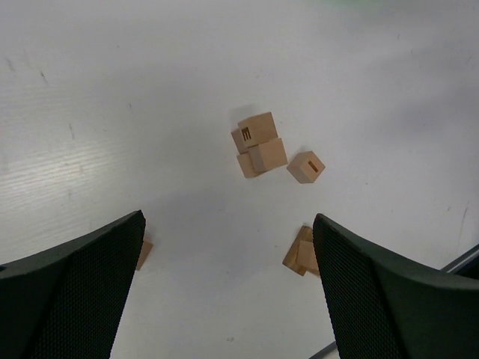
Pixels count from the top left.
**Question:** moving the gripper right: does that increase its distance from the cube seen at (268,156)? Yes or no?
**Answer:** no

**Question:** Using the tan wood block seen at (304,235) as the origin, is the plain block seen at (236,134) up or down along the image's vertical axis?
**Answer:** up

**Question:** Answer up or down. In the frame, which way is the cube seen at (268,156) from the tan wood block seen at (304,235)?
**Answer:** up

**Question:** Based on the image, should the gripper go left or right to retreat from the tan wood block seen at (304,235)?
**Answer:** left

